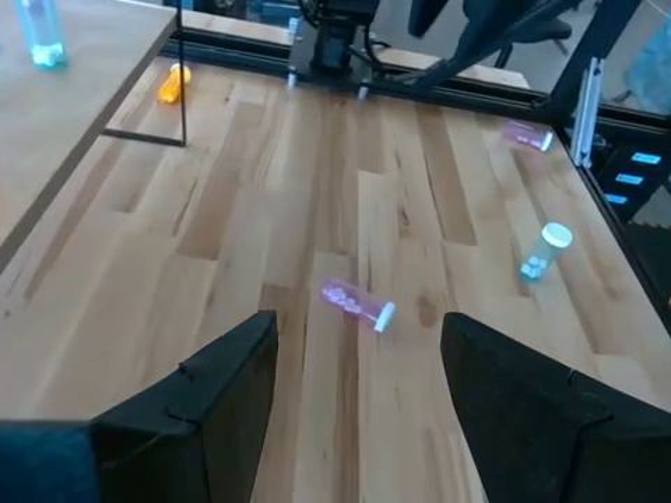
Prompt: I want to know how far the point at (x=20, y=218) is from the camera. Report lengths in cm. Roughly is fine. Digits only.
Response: 22

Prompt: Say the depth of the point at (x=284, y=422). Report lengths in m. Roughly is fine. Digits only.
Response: 0.33

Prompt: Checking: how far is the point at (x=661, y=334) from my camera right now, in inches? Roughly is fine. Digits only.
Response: 18

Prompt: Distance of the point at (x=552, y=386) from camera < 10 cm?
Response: Yes.

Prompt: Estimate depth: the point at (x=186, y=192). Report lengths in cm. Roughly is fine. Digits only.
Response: 47

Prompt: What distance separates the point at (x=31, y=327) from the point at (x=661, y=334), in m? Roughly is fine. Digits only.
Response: 0.57

